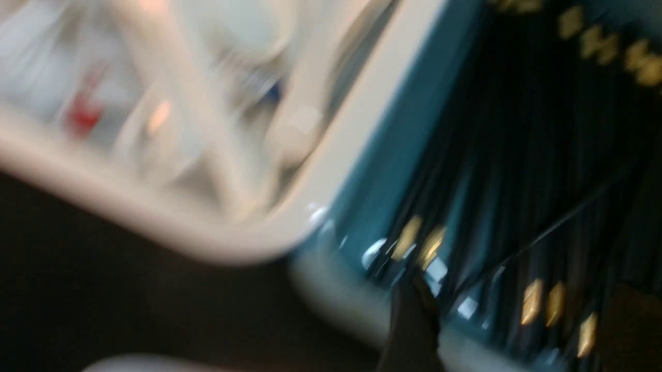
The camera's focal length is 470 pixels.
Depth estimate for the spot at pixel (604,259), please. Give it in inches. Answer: ~10.5 in
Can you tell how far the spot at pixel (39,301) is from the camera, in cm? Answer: ~24.3 cm
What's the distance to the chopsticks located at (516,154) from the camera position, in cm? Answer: ~27.6 cm
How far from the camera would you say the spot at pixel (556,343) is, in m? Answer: ~0.253 m
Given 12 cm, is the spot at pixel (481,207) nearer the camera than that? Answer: No
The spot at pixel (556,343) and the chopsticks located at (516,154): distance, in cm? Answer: ~10.7 cm
